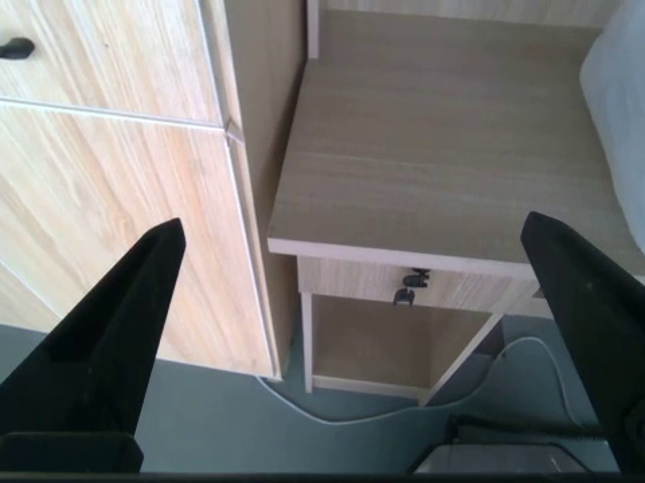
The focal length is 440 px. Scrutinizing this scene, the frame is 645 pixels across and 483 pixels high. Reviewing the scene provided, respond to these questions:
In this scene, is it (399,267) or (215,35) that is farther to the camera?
(399,267)

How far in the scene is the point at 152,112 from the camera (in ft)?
1.267

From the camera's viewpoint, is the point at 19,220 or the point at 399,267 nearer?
the point at 399,267

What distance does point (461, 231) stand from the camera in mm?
468

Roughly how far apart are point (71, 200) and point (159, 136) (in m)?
0.187

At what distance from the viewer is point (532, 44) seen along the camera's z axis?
2.220ft

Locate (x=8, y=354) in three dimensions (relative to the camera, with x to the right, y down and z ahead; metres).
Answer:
(-0.807, 0.291, 1.101)

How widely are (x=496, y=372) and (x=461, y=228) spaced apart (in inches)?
29.43

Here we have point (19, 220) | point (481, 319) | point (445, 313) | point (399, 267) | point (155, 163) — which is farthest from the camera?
point (445, 313)

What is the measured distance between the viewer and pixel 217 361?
0.943 metres

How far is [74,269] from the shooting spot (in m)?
0.670

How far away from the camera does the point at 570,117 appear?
0.586 metres

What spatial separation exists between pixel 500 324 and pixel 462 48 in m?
0.740

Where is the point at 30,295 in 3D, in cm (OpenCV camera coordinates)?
(-55.3, 10.3, 81.4)

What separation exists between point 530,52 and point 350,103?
0.299m

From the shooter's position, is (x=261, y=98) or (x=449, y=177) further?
(x=449, y=177)

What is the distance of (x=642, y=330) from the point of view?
0.090 meters

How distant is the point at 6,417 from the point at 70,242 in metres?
0.612

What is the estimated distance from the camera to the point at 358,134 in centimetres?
54.6

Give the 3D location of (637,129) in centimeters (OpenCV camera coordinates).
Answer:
(30.4, -10.9, 44.3)

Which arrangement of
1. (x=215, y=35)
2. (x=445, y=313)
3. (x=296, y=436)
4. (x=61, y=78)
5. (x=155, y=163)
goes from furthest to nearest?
(x=296, y=436) → (x=445, y=313) → (x=155, y=163) → (x=61, y=78) → (x=215, y=35)

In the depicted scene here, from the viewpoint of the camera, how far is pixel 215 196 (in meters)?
0.472

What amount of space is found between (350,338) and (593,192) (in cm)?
60.3
